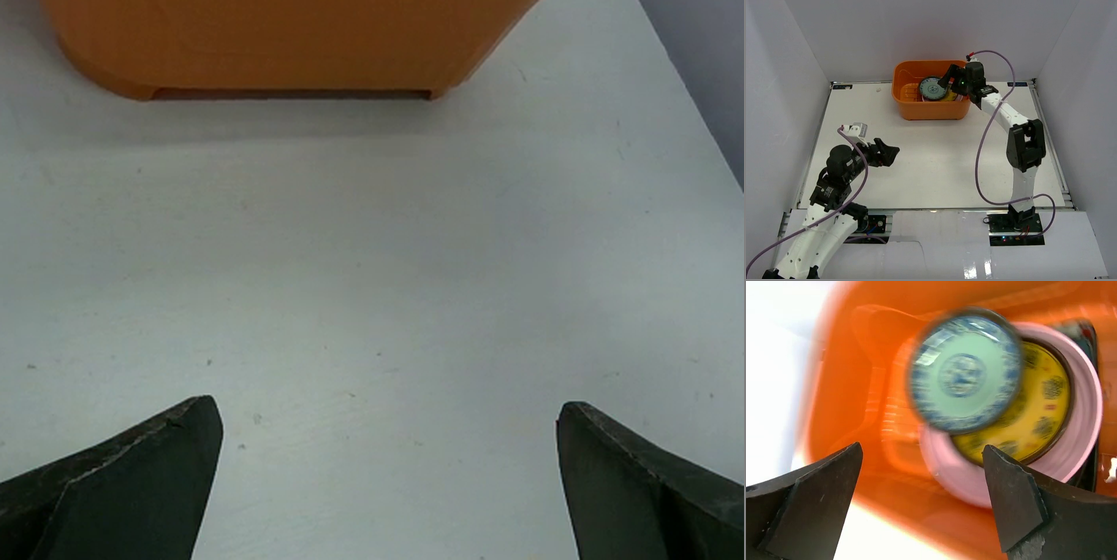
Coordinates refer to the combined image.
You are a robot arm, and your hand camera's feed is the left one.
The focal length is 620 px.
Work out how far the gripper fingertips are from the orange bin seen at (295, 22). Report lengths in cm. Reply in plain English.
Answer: 33.3 cm away.
